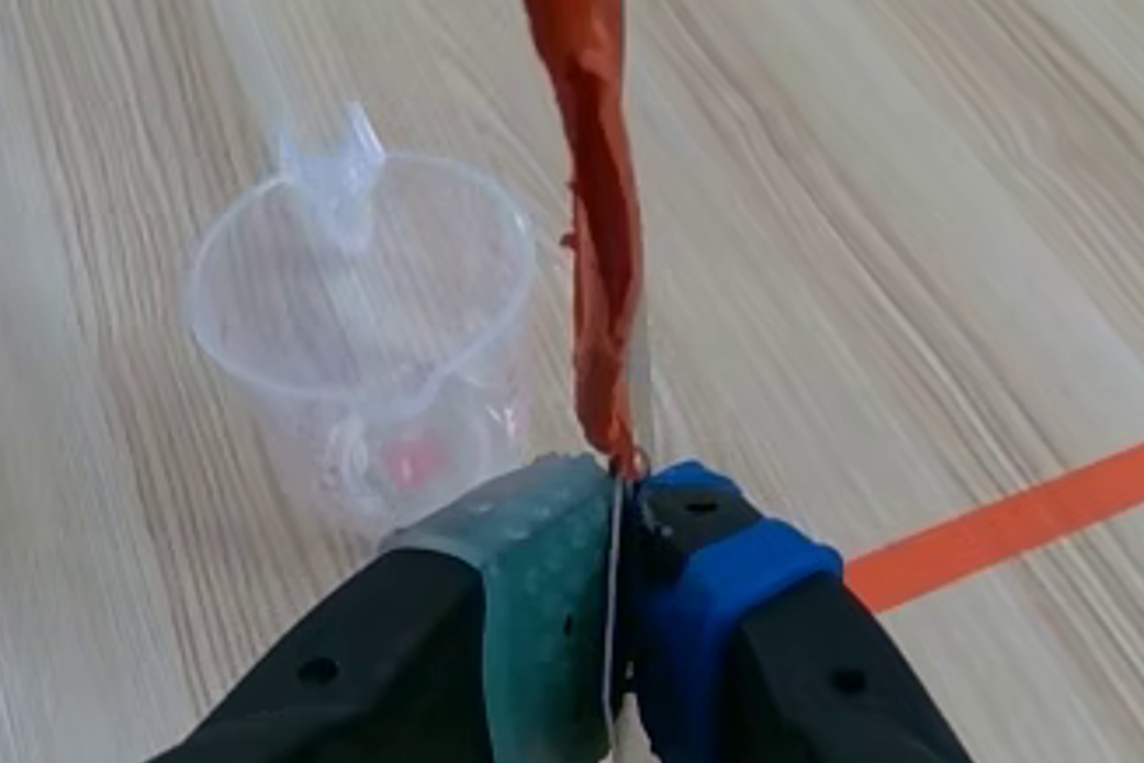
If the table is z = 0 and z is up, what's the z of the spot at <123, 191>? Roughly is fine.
0 mm.
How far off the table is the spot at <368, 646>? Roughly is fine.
279 mm.
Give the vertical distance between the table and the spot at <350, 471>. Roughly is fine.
45 mm.
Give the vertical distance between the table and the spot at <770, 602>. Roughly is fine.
273 mm.
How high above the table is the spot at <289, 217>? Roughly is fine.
76 mm.
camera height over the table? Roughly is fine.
360 mm.
